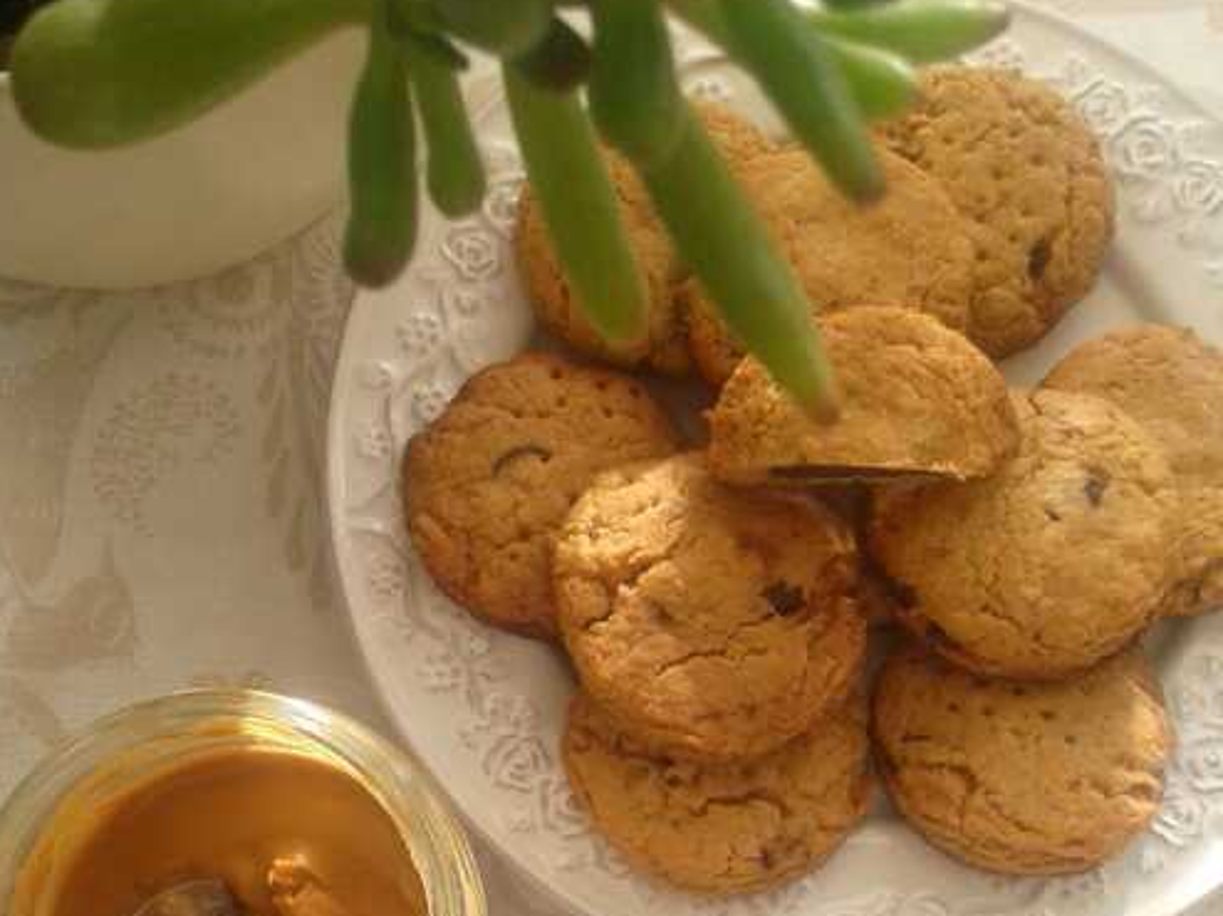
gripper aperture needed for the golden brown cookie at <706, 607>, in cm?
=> 6.3 centimetres
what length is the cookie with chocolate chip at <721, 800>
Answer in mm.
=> 56 millimetres
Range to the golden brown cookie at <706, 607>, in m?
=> 0.488 metres
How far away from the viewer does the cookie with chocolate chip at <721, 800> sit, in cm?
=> 49.5 centimetres
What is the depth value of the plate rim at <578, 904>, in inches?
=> 19.2 inches
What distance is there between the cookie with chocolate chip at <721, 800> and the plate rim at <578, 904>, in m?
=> 0.035 metres
